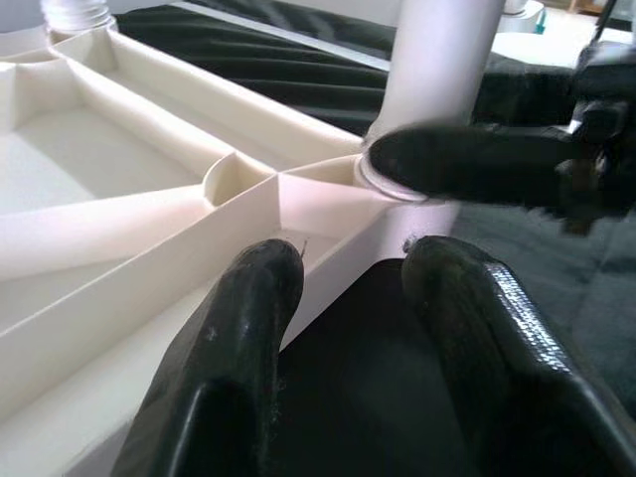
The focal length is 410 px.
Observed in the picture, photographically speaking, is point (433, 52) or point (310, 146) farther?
point (310, 146)

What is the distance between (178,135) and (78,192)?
0.191 ft

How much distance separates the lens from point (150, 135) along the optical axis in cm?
22.9

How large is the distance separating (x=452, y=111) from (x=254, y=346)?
119 mm

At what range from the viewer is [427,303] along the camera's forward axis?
8.8cm

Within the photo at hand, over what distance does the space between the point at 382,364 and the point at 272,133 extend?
141mm

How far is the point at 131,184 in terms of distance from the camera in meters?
0.209

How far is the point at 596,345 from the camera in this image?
174mm

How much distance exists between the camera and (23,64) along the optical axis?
0.799 feet

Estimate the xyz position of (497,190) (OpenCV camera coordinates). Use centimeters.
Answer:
(6.3, -1.8, 14.7)

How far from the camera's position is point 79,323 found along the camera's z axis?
0.139 m

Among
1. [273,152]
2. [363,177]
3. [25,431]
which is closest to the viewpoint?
[25,431]

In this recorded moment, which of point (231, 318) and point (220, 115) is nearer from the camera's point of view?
point (231, 318)

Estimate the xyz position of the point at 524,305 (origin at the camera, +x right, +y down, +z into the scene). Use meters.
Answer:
(0.031, 0.011, 0.063)

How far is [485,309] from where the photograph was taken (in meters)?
0.065

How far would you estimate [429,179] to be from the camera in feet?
0.509

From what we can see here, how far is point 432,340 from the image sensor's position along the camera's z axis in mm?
87

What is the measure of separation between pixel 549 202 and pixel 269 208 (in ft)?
0.370

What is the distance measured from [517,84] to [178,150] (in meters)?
0.168

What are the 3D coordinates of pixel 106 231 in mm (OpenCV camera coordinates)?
(-94, -3, 172)

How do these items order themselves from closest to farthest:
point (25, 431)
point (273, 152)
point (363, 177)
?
1. point (25, 431)
2. point (363, 177)
3. point (273, 152)

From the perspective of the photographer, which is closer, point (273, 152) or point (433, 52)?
point (433, 52)

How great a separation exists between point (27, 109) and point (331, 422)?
0.260m
